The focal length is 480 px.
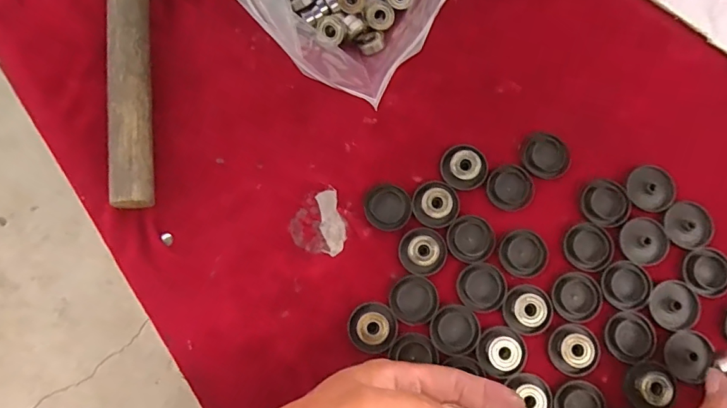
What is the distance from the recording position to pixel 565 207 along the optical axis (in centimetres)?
34.3

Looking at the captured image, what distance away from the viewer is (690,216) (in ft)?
1.109

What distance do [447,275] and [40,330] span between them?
3.348 ft

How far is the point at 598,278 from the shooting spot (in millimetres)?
333

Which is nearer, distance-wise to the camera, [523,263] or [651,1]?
[523,263]

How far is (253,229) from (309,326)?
81 millimetres

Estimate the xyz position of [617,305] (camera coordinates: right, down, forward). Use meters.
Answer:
(0.174, 0.069, 0.329)

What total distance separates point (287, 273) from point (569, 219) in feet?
0.668

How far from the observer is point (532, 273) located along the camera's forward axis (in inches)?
13.10

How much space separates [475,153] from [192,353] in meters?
0.243

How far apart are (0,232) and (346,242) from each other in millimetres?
1124

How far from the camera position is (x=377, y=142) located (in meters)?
0.357

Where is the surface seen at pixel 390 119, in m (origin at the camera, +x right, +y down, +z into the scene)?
(0.021, -0.063, 0.359)

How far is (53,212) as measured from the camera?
114.6 cm

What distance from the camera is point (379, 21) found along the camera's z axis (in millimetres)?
365

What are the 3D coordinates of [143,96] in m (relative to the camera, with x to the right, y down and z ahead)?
(-0.158, -0.077, 0.345)

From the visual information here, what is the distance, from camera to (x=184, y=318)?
0.338m

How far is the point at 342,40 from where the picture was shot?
1.152 ft

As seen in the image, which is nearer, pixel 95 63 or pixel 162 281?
pixel 162 281

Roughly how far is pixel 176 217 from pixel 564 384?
0.294 meters
